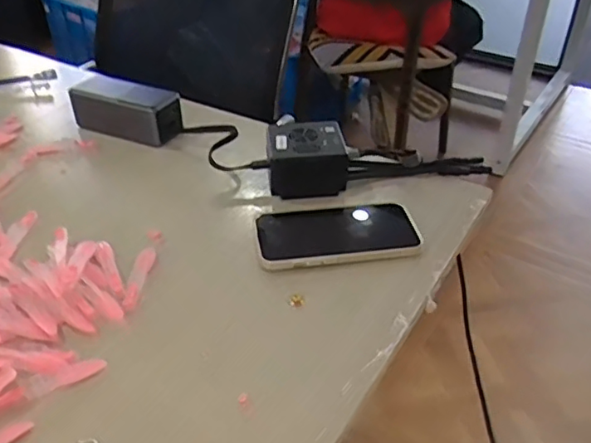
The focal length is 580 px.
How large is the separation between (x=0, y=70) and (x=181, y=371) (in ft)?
1.967

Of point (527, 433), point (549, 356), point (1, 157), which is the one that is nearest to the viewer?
point (1, 157)

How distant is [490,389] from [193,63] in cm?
131.4

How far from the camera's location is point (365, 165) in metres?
0.626

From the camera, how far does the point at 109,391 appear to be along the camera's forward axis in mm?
410

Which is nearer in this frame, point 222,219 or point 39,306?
point 39,306

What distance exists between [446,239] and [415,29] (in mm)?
1144

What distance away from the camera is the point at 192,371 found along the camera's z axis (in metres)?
0.427

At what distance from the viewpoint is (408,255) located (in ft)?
1.652

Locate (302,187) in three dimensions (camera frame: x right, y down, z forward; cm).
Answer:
(0.7, -3.4, 57.8)

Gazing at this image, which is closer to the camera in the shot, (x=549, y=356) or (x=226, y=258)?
(x=226, y=258)

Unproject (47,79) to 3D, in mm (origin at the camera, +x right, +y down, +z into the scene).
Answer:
(-338, -194, 791)

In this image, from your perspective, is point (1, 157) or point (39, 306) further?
point (1, 157)

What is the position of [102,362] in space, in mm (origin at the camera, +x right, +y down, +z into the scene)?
(-139, 101, 419)

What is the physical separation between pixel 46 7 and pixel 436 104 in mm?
1487

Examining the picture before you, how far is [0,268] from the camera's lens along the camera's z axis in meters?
0.491

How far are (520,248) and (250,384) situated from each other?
1.436 metres

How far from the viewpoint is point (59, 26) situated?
2200 millimetres

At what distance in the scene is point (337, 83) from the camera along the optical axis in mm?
1909

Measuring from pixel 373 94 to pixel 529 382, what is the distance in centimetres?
104.9

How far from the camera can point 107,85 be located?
26.22 inches

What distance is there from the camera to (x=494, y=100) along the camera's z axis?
235.0 cm

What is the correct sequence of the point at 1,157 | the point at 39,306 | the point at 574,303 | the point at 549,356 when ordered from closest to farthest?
1. the point at 39,306
2. the point at 1,157
3. the point at 549,356
4. the point at 574,303
